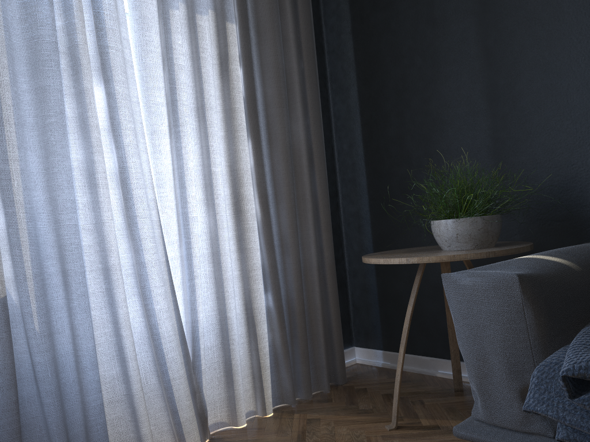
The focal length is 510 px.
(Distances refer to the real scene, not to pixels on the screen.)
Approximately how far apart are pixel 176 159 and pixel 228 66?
468 mm

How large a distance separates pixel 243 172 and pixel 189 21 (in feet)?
1.99

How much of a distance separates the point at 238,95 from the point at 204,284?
0.76m

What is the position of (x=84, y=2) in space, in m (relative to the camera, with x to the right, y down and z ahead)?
(-0.70, -0.75, 1.69)

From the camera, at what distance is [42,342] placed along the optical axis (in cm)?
148

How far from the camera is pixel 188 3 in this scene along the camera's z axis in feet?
6.38

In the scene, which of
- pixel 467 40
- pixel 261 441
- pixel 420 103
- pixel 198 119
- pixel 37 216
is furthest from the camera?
pixel 420 103

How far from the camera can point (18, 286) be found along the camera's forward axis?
1.46 meters

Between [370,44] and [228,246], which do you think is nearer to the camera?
[228,246]

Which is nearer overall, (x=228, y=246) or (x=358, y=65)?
(x=228, y=246)

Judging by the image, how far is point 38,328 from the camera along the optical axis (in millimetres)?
1475

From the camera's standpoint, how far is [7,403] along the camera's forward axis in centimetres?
141

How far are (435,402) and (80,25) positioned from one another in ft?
6.08

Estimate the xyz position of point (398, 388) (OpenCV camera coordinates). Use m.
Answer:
(0.36, 0.56, 1.80)

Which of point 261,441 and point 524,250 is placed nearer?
point 524,250

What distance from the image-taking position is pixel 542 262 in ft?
4.27

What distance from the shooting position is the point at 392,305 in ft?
8.26

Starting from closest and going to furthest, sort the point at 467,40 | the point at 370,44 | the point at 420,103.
the point at 467,40 < the point at 420,103 < the point at 370,44

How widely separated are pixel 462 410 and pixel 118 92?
1.66 meters

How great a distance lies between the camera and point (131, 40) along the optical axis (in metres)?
1.81

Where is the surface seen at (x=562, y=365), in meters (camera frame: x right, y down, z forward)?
(0.55, 0.28, 1.05)

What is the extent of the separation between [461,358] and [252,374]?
930 millimetres

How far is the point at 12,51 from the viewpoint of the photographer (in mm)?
1518
